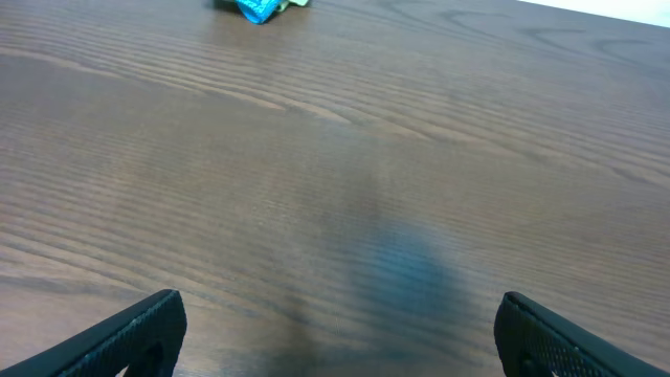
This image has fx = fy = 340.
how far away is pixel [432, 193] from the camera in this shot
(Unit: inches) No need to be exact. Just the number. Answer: 11
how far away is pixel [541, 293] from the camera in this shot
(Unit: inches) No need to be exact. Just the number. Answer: 9
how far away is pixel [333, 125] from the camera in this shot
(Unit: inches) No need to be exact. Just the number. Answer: 12
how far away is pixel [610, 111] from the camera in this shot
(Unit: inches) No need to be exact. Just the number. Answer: 14
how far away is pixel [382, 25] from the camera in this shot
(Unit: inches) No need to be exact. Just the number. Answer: 17
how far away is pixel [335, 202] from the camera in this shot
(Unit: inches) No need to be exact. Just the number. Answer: 10
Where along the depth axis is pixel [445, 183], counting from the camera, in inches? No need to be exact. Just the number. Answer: 11
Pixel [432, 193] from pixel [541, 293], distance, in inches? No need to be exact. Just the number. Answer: 4
